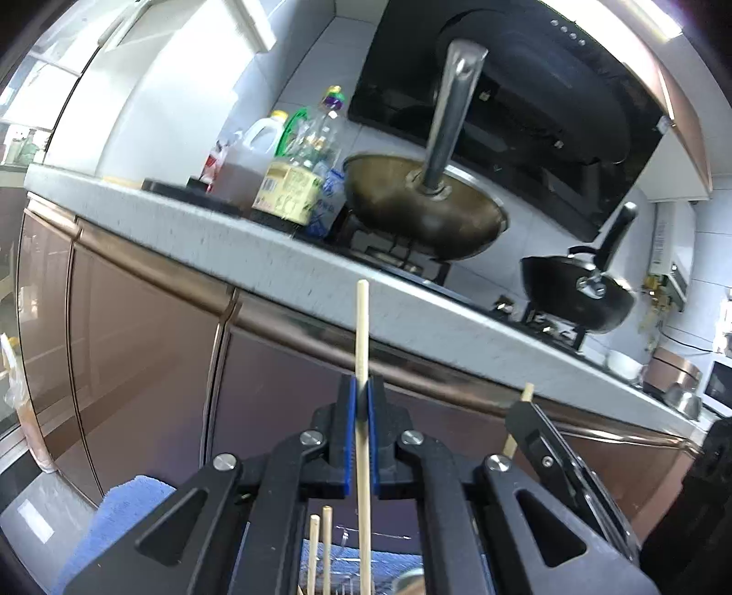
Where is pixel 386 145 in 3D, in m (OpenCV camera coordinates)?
(0.069, -0.468, 0.711)

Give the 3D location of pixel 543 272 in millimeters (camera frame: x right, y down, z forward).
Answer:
(377, -75, 493)

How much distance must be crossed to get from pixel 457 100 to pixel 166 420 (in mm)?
439

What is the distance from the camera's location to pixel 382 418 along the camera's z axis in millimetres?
90

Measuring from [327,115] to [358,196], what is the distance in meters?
0.166

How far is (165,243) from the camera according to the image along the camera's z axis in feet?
0.642

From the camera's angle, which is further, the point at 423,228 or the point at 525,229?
the point at 525,229

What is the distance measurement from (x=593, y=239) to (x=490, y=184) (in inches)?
17.07

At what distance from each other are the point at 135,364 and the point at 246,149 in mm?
433

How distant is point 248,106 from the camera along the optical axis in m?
0.548

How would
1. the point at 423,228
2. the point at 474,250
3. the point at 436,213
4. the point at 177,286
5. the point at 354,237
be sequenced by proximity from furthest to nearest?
1. the point at 354,237
2. the point at 474,250
3. the point at 423,228
4. the point at 436,213
5. the point at 177,286

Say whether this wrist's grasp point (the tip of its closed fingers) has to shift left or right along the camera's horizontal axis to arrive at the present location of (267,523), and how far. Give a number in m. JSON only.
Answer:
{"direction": "left", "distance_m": 0.021}

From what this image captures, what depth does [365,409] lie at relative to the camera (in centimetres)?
11.4

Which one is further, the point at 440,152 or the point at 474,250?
the point at 474,250

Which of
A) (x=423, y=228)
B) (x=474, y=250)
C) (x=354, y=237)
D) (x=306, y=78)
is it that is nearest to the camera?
(x=423, y=228)

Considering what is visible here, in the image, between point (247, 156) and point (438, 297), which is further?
point (247, 156)

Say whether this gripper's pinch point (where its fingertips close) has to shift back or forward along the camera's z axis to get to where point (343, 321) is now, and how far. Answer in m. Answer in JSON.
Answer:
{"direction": "forward", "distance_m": 0.079}

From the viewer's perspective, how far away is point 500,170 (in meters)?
0.664

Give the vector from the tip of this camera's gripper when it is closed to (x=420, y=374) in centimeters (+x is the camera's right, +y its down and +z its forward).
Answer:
(4.8, 2.0, 9.4)

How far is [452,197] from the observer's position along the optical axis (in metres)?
0.361

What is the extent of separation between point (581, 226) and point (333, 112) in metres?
0.832

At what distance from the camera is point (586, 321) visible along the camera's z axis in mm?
454

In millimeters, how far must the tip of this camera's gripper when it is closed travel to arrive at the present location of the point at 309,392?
115

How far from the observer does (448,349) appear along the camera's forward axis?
214 mm

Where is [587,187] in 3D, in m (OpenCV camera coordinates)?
(0.695, -0.371, 0.598)

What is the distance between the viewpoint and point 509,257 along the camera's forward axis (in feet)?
2.550

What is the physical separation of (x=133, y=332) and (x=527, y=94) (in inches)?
31.58
